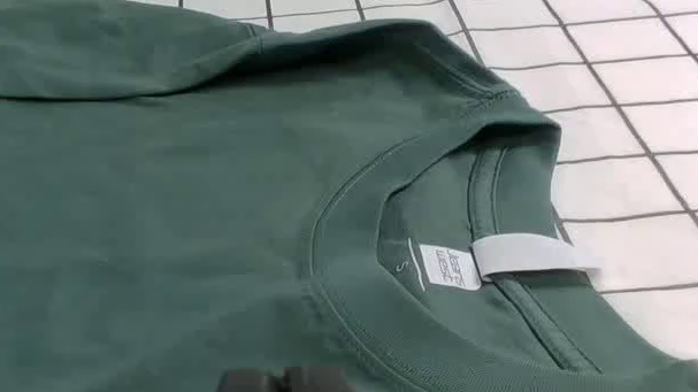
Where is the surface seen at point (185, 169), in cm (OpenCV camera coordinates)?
(-6.8, -1.1, 42.9)

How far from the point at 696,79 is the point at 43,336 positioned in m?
0.299

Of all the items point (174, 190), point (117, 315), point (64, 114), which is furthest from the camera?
point (64, 114)

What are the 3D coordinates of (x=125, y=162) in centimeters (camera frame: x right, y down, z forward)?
(-9.4, -1.4, 43.5)

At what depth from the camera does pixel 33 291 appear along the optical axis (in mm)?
367

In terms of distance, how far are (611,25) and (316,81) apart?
0.147m

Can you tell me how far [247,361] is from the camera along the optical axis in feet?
1.095

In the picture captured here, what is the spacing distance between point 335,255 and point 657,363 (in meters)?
0.113

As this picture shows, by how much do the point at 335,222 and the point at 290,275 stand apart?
3.4 cm

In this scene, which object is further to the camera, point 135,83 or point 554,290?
point 135,83

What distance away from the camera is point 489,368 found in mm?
325

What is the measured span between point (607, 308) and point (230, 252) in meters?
0.132

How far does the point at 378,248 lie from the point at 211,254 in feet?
0.203

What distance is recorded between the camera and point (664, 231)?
0.386 metres

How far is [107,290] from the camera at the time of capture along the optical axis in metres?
0.366

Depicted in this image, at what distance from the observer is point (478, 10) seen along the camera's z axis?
1.774ft

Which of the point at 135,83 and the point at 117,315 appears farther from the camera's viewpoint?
the point at 135,83

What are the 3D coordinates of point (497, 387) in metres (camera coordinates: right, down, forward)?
(0.044, 0.057, 0.319)

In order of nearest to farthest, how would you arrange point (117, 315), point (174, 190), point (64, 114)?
point (117, 315), point (174, 190), point (64, 114)

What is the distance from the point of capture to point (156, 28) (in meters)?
0.511

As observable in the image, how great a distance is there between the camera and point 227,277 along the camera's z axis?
1.215ft

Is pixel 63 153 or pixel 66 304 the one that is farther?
pixel 63 153

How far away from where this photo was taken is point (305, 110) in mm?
464
